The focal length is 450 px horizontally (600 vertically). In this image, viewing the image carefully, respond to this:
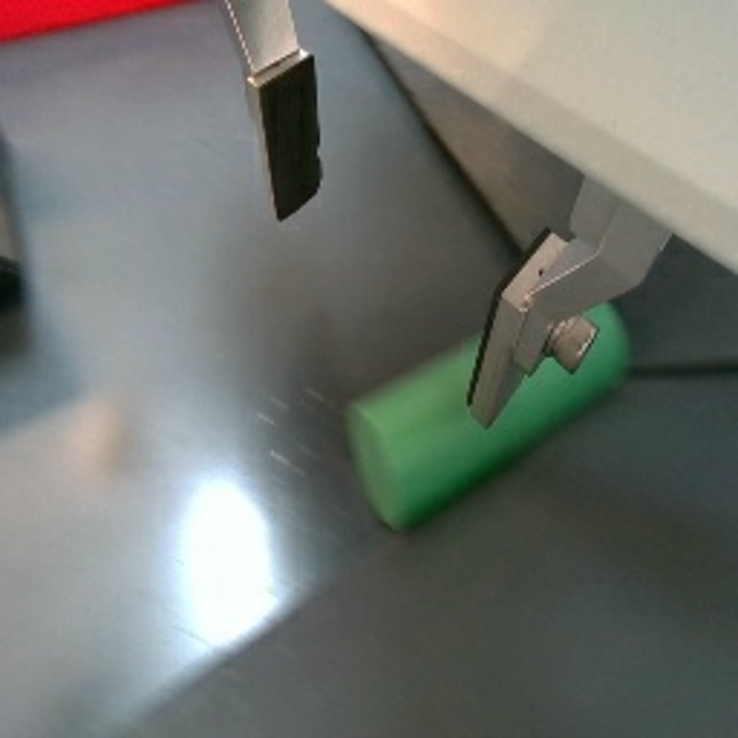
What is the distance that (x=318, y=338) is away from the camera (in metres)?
0.191

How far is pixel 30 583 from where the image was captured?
143 millimetres

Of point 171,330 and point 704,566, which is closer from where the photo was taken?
point 704,566

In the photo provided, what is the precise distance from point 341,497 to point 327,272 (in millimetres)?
81

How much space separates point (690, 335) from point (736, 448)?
0.047 m

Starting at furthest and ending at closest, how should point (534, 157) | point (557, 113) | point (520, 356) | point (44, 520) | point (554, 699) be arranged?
point (534, 157) > point (44, 520) > point (520, 356) > point (554, 699) > point (557, 113)

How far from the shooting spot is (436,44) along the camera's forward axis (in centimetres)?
7.9

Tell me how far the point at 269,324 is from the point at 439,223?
94 millimetres

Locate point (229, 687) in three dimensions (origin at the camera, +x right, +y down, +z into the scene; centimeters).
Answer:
(-3.5, 6.4, 12.0)

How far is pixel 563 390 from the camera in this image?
0.159 metres

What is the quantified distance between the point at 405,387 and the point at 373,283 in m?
0.065

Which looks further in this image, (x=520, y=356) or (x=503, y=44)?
(x=520, y=356)

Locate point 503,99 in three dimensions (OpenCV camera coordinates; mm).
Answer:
(24, -34, 75)

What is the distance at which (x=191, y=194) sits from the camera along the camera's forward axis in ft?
0.722

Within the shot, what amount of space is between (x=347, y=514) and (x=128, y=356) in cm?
10.1

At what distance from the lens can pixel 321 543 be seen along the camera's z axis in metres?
0.156

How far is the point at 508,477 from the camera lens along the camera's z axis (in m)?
0.153

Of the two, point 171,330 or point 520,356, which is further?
point 171,330

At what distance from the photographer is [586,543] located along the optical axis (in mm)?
120

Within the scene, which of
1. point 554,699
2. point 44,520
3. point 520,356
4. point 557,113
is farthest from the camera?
point 44,520

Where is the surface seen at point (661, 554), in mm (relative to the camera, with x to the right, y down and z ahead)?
(74, 34, 110)

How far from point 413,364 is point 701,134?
0.133 meters

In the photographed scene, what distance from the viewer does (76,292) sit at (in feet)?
0.626
